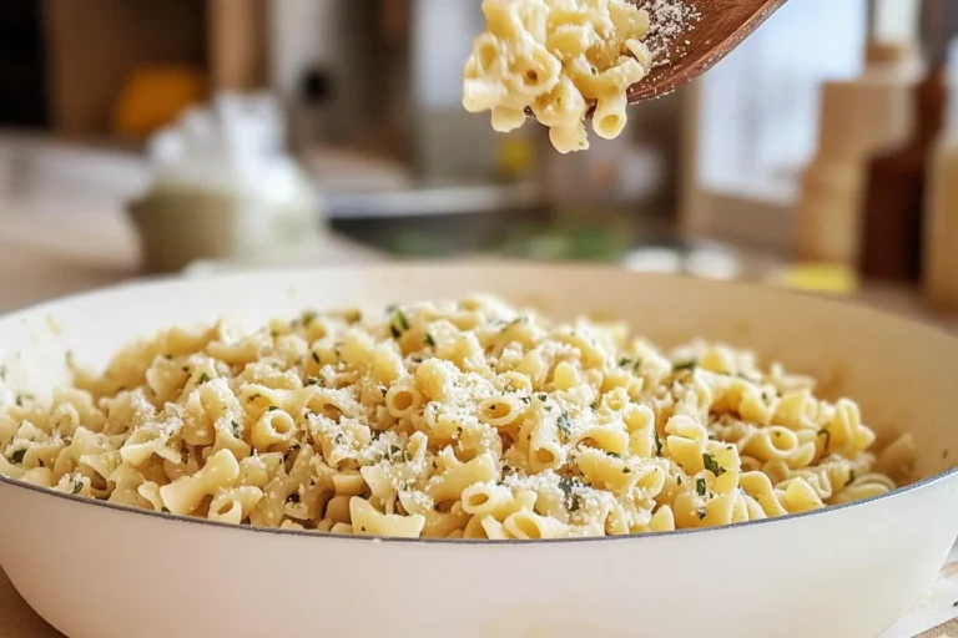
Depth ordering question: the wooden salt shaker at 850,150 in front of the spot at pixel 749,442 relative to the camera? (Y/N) N
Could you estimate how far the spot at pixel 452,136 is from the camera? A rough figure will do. 1.8 m
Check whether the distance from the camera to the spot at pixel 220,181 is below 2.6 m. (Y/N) Y
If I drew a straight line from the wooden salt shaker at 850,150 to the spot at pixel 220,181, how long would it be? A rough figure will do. 0.5 m
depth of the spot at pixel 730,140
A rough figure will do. 1.6 m
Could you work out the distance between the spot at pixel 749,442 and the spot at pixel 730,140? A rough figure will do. 0.8 m
